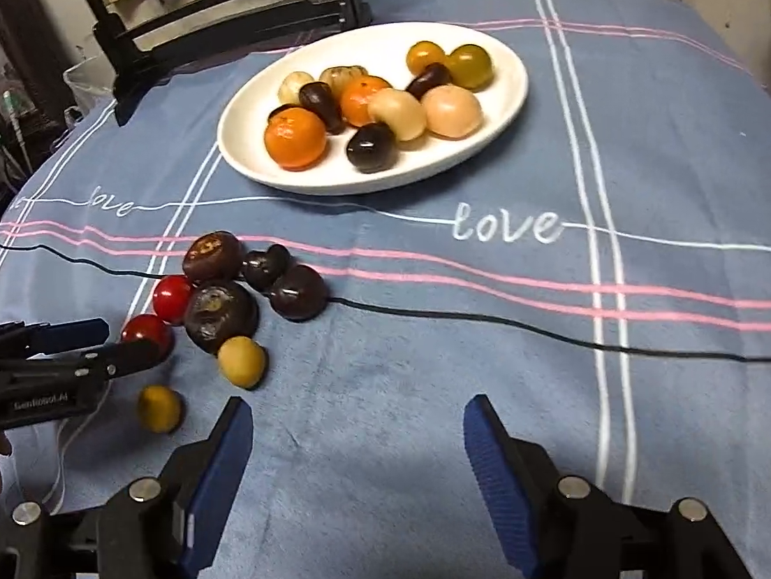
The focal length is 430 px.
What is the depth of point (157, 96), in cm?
50.0
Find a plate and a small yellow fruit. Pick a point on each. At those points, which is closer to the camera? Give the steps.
Plate: pixel (379, 48), depth ≈ 38.0 cm
Small yellow fruit: pixel (244, 361), depth ≈ 22.0 cm
Compare the depths: 22.0 < 38.0
Closer to the camera: small yellow fruit
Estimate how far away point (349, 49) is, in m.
0.389
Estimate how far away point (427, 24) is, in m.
0.362
